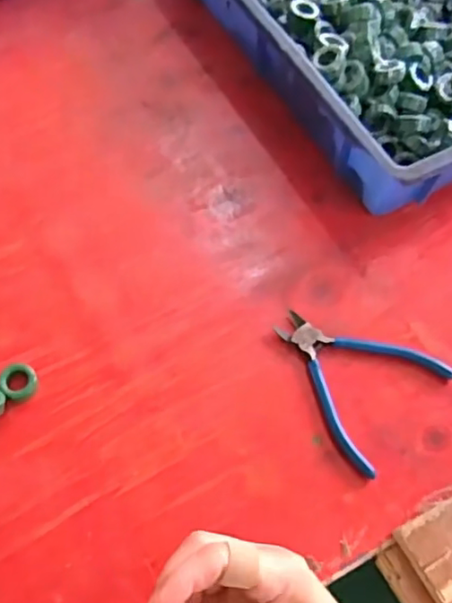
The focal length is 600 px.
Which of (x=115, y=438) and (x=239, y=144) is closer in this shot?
(x=115, y=438)

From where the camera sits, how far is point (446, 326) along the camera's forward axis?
54.4 cm

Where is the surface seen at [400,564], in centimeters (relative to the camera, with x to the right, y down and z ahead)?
(13.3, 20.1, 44.9)

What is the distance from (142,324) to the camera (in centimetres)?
52.9

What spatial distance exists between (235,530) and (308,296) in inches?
8.47

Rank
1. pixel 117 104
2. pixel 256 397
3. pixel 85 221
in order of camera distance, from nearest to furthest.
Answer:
pixel 256 397 < pixel 85 221 < pixel 117 104

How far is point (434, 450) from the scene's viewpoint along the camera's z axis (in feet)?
1.62

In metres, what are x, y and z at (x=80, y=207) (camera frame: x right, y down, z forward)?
(-0.140, -0.088, 0.586)

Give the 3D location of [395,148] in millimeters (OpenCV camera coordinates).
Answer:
(161, -144, 611)

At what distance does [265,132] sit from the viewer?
2.102 ft

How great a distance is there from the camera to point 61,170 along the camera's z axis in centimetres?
60.4

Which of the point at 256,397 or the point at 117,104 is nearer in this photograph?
the point at 256,397

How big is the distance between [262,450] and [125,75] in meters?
0.43

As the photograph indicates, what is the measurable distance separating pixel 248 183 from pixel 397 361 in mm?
223

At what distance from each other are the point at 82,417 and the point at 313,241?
0.880ft

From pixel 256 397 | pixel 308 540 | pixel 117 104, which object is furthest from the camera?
pixel 117 104

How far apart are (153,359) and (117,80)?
328mm

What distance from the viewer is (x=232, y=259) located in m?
0.56

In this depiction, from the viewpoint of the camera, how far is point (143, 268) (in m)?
0.56

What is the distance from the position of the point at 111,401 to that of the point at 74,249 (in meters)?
0.16

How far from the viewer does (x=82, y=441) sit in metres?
0.47

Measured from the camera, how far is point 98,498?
44.9 cm

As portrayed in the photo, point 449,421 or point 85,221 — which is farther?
point 85,221
